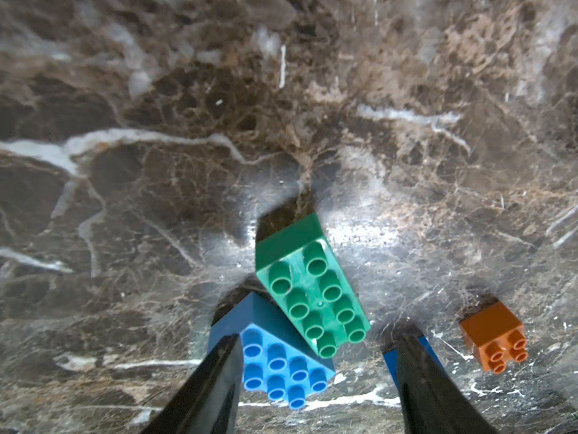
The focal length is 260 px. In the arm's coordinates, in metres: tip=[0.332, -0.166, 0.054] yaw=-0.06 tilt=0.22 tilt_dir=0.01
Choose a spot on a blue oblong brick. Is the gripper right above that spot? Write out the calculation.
Blue oblong brick: at (282, 367)
Spot straight below the gripper: (307, 306)
Error right in the picture ≈ -0.013 m
Error up in the picture ≈ -0.035 m
Picture right, in the arm's axes = (cos(yaw), sin(yaw)) = (cos(-0.06), sin(-0.06)) = (0.998, -0.060)
Picture up, in the arm's axes = (-sin(yaw), cos(yaw)) = (0.060, 0.998)
Move = error right × picture right + error up × picture up = -0.013 × (0.998, -0.060) + (-0.035) × (0.060, 0.998) = (-0.015, -0.034) m
New position = tip + move = (0.332, -0.166) + (-0.015, -0.034) = (0.317, -0.200) m
Distance to move = √((-0.015)² + (-0.034)²) = 0.037 m
Lined up (within 0.02 m)? 0.037 ≥ 0.02, so no
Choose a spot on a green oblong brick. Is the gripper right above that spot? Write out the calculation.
Green oblong brick: at (311, 292)
Spot straight below the gripper: (307, 306)
Error right in the picture ≈ 0.002 m
Error up in the picture ≈ 0.005 m
Picture right, in the arm's axes = (cos(yaw), sin(yaw)) = (cos(-0.06), sin(-0.06)) = (0.998, -0.060)
Picture up, in the arm's axes = (-sin(yaw), cos(yaw)) = (0.060, 0.998)
Move = error right × picture right + error up × picture up = 0.002 × (0.998, -0.060) + 0.005 × (0.060, 0.998) = (0.002, 0.005) m
New position = tip + move = (0.332, -0.166) + (0.002, 0.005) = (0.334, -0.161) m
Distance to move = √(0.002² + 0.005²) = 0.005 m
Lined up (within 0.02 m)? 0.005 < 0.02, so yes
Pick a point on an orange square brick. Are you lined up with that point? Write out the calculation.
Orange square brick: at (494, 336)
Spot straight below the gripper: (307, 306)
Error right in the picture ≈ 0.122 m
Error up in the picture ≈ -0.059 m
Picture right, in the arm's axes = (cos(yaw), sin(yaw)) = (cos(-0.06), sin(-0.06)) = (0.998, -0.060)
Picture up, in the arm's axes = (-sin(yaw), cos(yaw)) = (0.060, 0.998)
Move = error right × picture right + error up × picture up = 0.122 × (0.998, -0.060) + (-0.059) × (0.060, 0.998) = (0.118, -0.066) m
New position = tip + move = (0.332, -0.166) + (0.118, -0.066) = (0.450, -0.232) m
Distance to move = √(0.118² + (-0.066)²) = 0.135 m
Lined up (within 0.02 m)? 0.135 ≥ 0.02, so no
